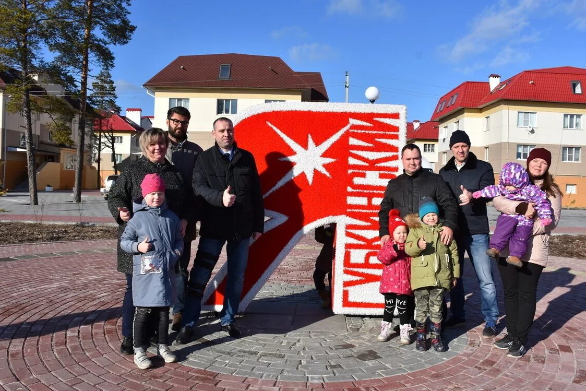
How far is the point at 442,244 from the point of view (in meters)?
3.96

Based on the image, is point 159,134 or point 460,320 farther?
point 460,320

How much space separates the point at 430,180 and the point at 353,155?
1.02 meters

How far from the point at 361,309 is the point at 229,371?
1.90 metres

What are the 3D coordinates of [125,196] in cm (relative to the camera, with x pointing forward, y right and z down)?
(374, -143, 1)

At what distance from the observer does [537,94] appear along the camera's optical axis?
3666 centimetres

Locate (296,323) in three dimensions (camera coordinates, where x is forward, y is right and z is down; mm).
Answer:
(4824, 34, 1409)

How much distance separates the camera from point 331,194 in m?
4.97

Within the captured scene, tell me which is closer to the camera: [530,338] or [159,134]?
[159,134]

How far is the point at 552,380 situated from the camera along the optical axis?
11.4 ft

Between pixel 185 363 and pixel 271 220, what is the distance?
72.1 inches

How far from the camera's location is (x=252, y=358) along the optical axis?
3.79 metres

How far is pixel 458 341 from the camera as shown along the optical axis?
4.37 meters

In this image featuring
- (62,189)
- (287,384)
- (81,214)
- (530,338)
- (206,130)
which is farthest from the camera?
(62,189)

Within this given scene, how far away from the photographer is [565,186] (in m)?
37.0

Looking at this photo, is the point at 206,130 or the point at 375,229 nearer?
the point at 375,229

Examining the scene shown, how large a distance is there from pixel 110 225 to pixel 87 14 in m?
13.7

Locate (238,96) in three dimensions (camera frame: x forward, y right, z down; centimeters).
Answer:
(3540, -445, -800)

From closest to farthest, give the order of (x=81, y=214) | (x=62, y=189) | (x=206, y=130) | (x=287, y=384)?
(x=287, y=384) → (x=81, y=214) → (x=206, y=130) → (x=62, y=189)

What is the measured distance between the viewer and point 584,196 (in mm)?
37140

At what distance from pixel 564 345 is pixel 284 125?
3650 mm

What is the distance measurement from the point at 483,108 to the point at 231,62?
908 inches

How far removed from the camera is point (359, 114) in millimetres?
5049
